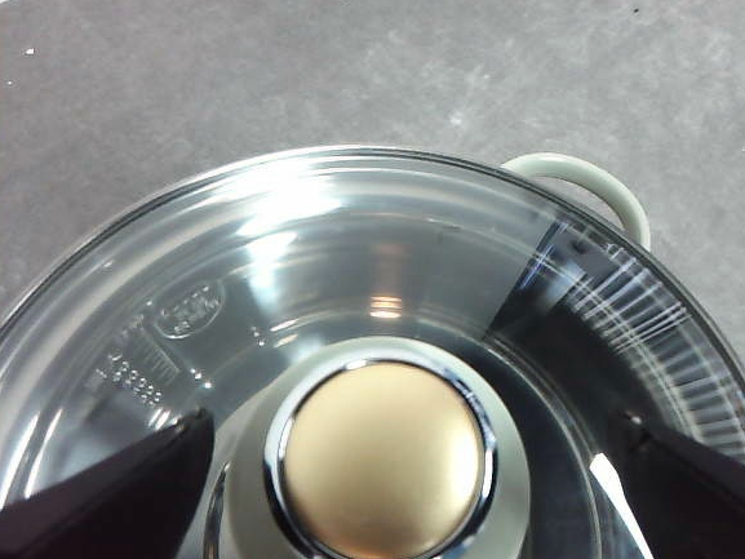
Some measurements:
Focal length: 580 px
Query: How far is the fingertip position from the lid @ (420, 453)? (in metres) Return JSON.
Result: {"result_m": 0.018}
